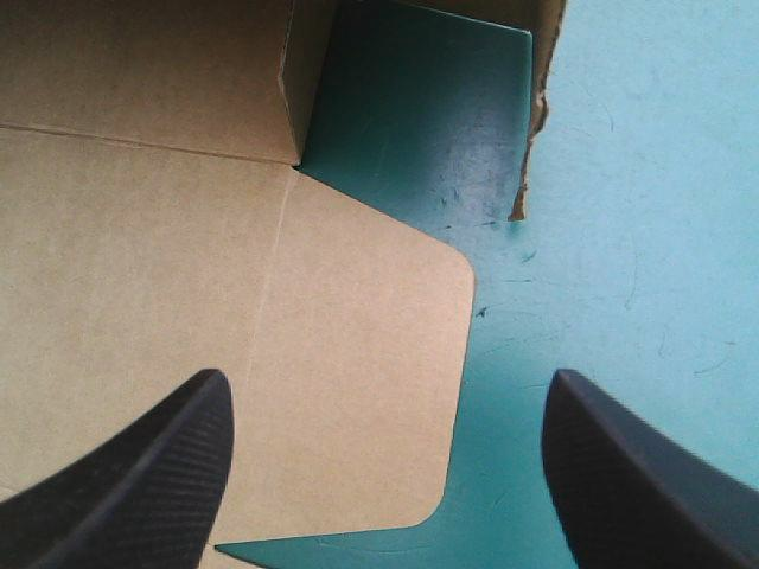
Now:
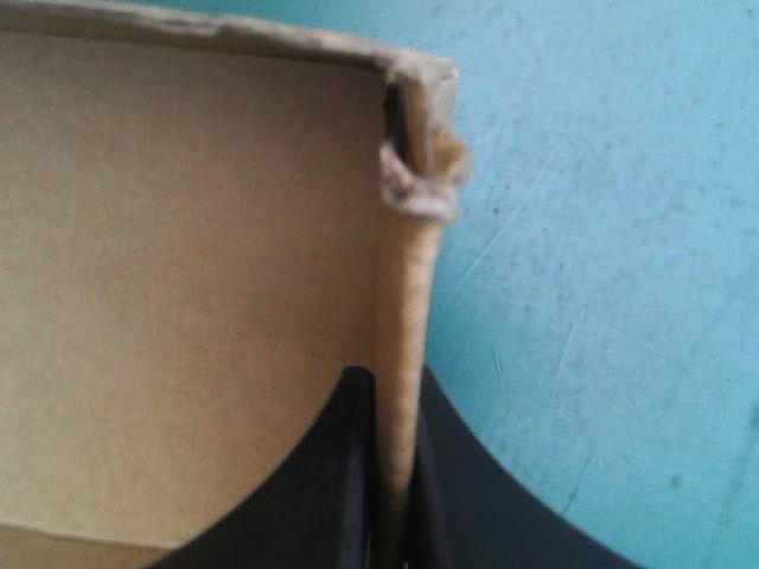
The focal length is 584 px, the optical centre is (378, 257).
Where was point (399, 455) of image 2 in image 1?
moved
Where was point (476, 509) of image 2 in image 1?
on the gripper
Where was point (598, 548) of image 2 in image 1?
on the gripper
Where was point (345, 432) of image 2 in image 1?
on the gripper
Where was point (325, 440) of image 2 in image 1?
on the gripper
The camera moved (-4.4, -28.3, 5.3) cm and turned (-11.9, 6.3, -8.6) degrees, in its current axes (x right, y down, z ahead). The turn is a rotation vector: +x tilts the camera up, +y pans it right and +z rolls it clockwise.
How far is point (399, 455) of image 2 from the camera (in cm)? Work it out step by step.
In image 1: it moved, so can't triangulate
Estimated depth ≈ 9.5 cm
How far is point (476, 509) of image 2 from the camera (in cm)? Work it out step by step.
In image 1: it moves with the camera, so can't triangulate
Estimated depth ≈ 7.1 cm
